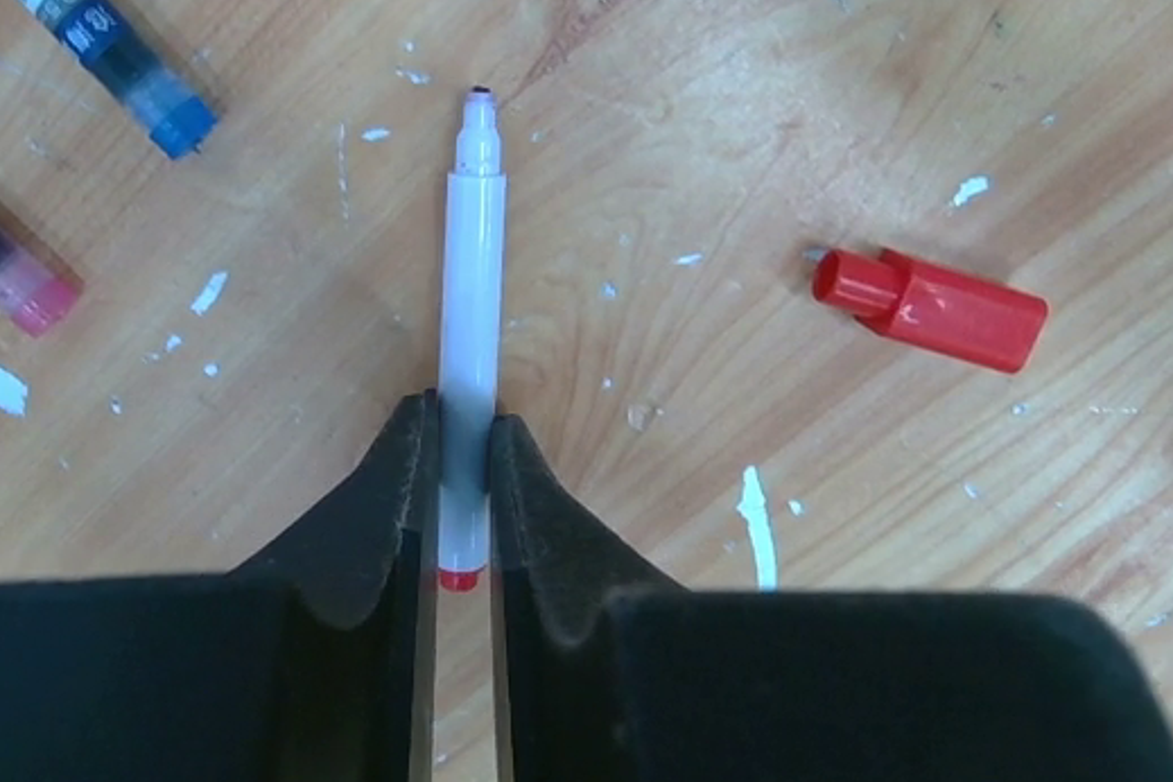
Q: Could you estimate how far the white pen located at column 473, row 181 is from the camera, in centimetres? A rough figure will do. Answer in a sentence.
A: Along the camera's viewing axis, the white pen located at column 473, row 181 is 13 centimetres out.
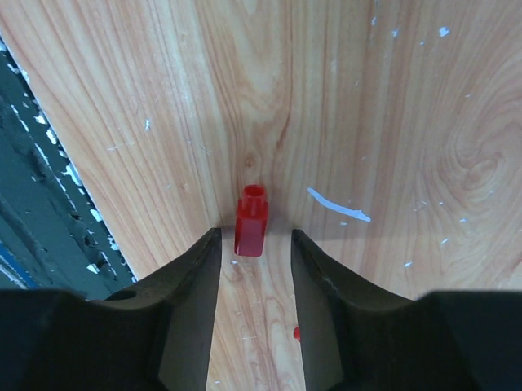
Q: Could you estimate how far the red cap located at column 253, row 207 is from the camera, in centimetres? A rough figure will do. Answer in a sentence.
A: Along the camera's viewing axis, the red cap located at column 253, row 207 is 13 centimetres out.
